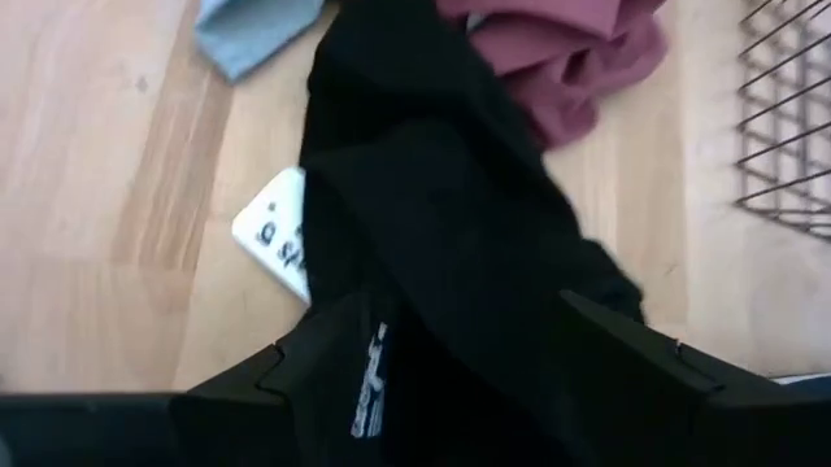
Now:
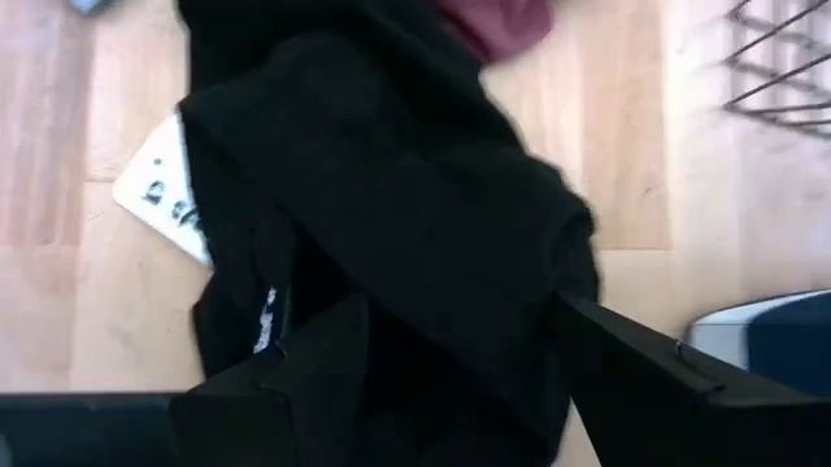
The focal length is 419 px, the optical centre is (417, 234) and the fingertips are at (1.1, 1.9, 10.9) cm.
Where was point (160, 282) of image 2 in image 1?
[261, 310]
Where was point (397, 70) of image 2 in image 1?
[482, 150]
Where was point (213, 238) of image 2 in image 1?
[317, 276]
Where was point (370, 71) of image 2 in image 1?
[462, 150]
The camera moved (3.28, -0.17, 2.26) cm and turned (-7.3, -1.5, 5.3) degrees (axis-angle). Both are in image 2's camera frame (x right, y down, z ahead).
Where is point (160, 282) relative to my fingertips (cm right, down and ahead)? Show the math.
Match in image 1: (261, 310)
Lens distortion: small
Corrected for the turn = (261, 310) rotated by (7.3, 1.5, -5.3) degrees = (281, 269)
Disparity in x = 281 - 160 = 121 px
Pixels from centre = 281 - 417 = -136 px
Depth = (focal length · move right - pixels from centre · move ahead) / disparity = (419 · 3.28 - (-136) · 2.26) / 121 = (1374.32 - (-307.36)) / 121 = 1681.68 / 121 = 13.9 cm
Right of the camera ≈ -8.7 cm
Down from the camera ≈ 1.6 cm
Offset = (right, down, depth) - fingertips = (-8.7, 1.6, 13.9) - (1.1, 1.9, 10.9) = (-9.8, -0.3, 3.0) cm
Would the fingertips close on that exact spot? no
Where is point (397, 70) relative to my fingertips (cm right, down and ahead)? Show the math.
Match in image 1: (482, 150)
Lens distortion: small
Corrected for the turn = (482, 150) rotated by (7.3, 1.5, -5.3) degrees = (485, 86)
Disparity in x = 485 - 397 = 88 px
Pixels from centre = 485 - 417 = 68 px
Depth = (focal length · move right - pixels from centre · move ahead) / disparity = (419 · 3.28 - 68 · 2.26) / 88 = (1374.32 - 153.68) / 88 = 1220.64 / 88 = 13.9 cm
Right of the camera = (x - centre x) · depth / focal length = (397 - 417) · 13.9 / 419 = -0.7 cm
Down from the camera = (y - centre y) · depth / focal length = (70 - 234) · 13.9 / 419 = -5.4 cm
Offset = (right, down, depth) - fingertips = (-0.7, -5.4, 13.9) - (1.1, 1.9, 10.9) = (-1.8, -7.3, 3.0) cm
Would the fingertips close on that exact spot? no
